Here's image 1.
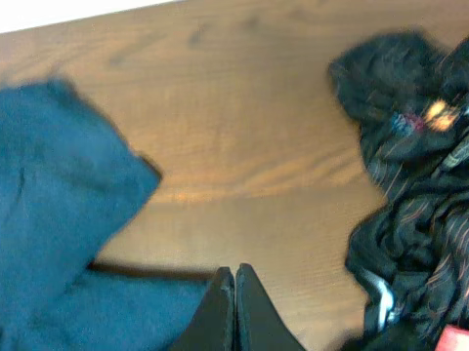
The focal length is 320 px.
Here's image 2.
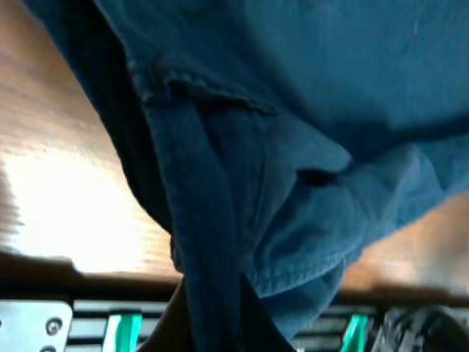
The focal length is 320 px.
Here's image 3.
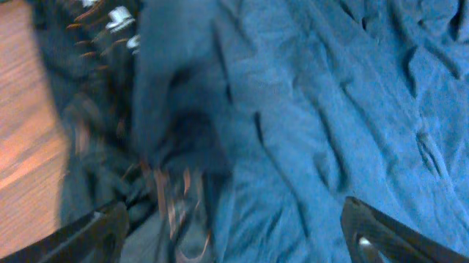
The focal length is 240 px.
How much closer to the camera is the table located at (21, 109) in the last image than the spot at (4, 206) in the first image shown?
267 millimetres.
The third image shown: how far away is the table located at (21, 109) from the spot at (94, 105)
Around 68 millimetres.
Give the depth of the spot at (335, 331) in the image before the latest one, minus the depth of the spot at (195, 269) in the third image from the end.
-95 millimetres.
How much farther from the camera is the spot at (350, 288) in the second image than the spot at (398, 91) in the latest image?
107 millimetres.
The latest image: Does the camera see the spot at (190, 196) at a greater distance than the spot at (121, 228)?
Yes.
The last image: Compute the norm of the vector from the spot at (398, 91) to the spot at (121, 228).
Around 262 millimetres.
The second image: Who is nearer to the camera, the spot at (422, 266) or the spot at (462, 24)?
The spot at (462, 24).
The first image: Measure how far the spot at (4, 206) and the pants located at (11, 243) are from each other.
Around 58 millimetres.
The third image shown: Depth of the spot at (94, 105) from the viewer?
Around 193 millimetres.
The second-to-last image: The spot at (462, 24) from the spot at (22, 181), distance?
Around 374 millimetres.
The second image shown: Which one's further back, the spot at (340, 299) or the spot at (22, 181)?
The spot at (340, 299).
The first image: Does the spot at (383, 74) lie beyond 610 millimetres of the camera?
No.
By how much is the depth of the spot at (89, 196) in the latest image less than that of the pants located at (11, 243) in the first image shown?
267 millimetres.
